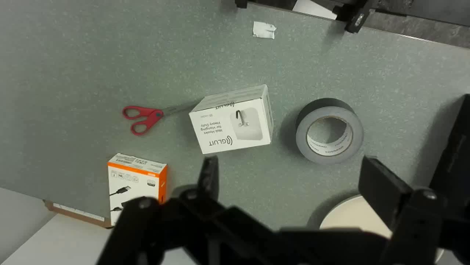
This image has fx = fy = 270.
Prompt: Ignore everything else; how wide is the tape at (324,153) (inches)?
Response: 4.5 in

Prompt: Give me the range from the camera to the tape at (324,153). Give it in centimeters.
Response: 51.1 cm

